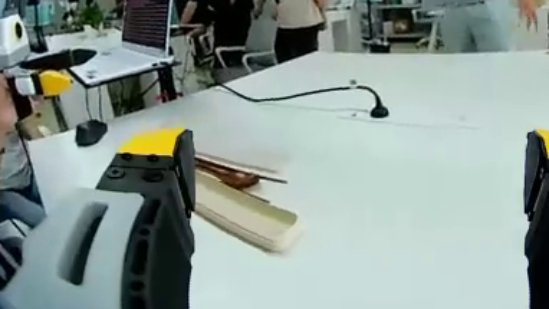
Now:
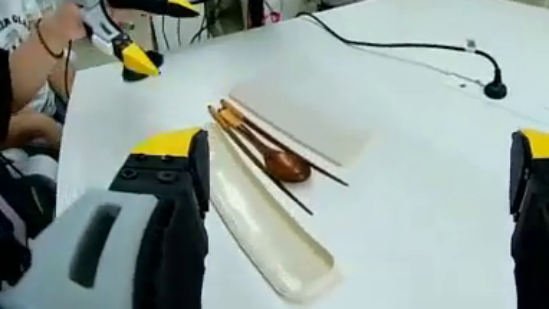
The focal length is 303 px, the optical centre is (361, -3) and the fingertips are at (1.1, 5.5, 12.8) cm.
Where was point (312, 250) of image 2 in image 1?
[276, 219]
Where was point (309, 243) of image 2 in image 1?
[273, 216]
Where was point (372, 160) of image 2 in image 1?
[298, 169]
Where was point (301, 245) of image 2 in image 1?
[267, 218]
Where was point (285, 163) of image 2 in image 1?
[237, 174]
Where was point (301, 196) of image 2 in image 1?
[256, 193]
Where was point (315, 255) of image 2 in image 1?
[279, 221]
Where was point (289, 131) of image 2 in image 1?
[231, 160]
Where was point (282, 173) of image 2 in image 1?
[238, 183]
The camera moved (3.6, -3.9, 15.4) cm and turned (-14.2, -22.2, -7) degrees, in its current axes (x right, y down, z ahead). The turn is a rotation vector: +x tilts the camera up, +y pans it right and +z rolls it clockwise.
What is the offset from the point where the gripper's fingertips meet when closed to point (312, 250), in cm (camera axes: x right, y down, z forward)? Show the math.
Same point in image 1: (276, 219)
Lens distortion: too large to triangulate
Depth ≈ 18.2 cm
Right of the camera ≈ -4.1 cm
Down from the camera ≈ 20.9 cm
From the fingertips = (right, down, depth) - fingertips = (-4.1, 20.9, 18.2) - (1.1, 5.5, 12.8) = (-5.2, 15.4, 5.4) cm
Would the fingertips close on that exact spot? no
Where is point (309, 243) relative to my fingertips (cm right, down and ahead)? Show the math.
Same point in image 1: (273, 216)
Lens distortion: too large to triangulate
Depth ≈ 18.9 cm
Right of the camera ≈ -4.4 cm
Down from the camera ≈ 20.7 cm
From the fingertips = (right, down, depth) - fingertips = (-4.4, 20.7, 18.9) - (1.1, 5.5, 12.8) = (-5.5, 15.2, 6.1) cm
Would the fingertips close on that exact spot? no
